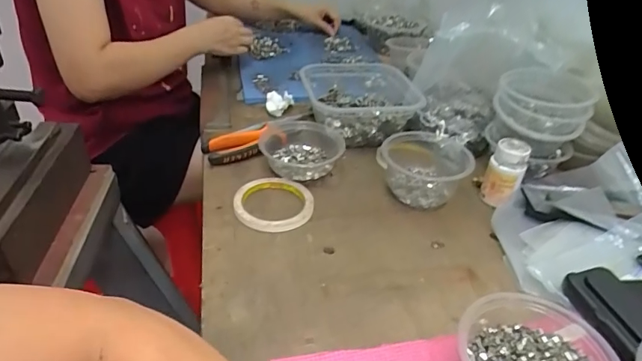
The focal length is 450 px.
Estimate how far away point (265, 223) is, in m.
0.554
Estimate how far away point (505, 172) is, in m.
0.554
